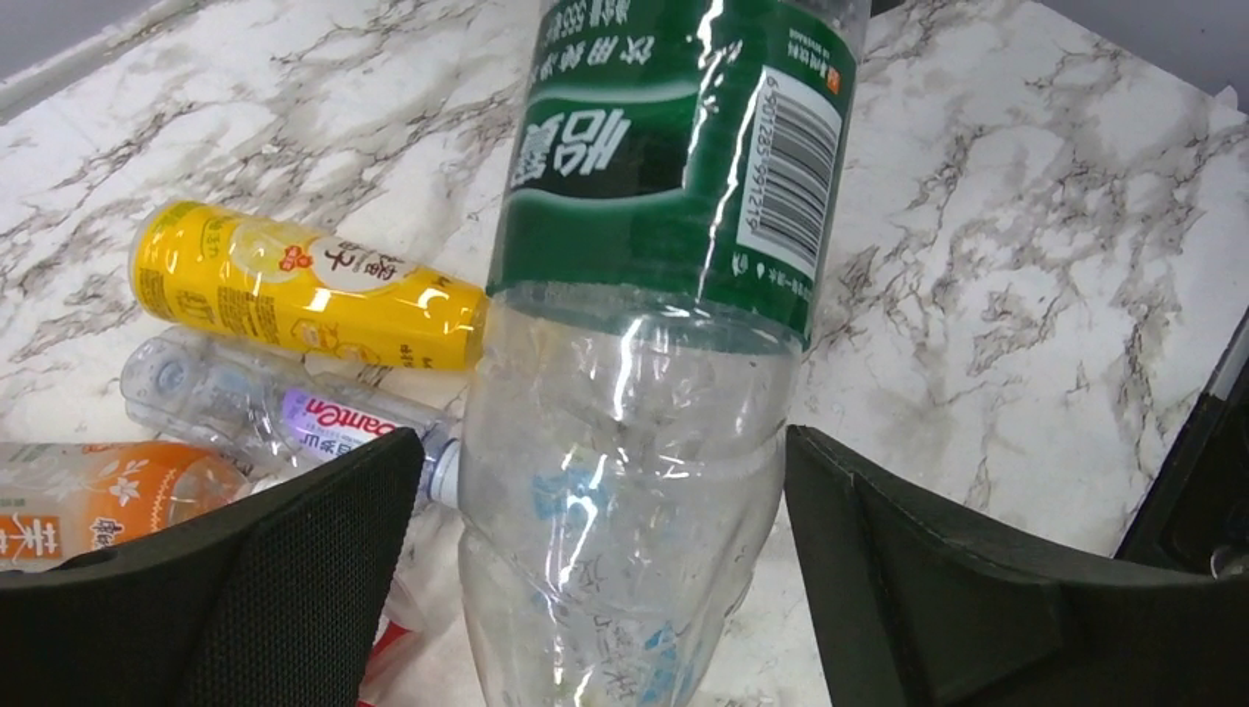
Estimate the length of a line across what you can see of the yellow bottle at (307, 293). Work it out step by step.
Real span ≈ 6.3 cm
Endpoints: (294, 349), (322, 233)
Apparent span = sqrt((322 - 294)^2 + (349 - 233)^2) = 119 px
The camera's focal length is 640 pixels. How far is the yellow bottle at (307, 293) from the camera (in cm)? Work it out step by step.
Distance = focal length * real span / apparent span = 640 * 6.3 / 119 = 33.9 cm
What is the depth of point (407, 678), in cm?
31.0
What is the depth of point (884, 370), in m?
0.385
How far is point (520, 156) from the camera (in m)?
0.118
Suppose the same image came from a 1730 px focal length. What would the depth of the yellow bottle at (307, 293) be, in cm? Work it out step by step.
Distance = focal length * real span / apparent span = 1730 * 6.3 / 119 = 91.6 cm
